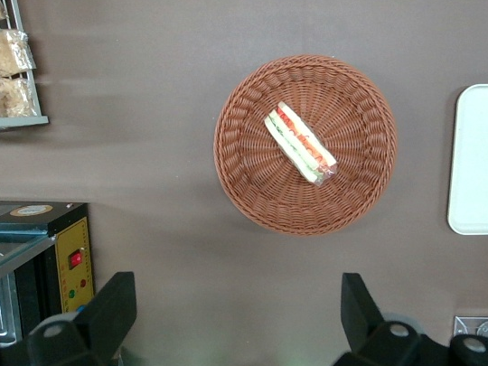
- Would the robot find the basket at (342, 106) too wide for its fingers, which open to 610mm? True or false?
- False.
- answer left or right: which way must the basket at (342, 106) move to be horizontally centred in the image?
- Left.
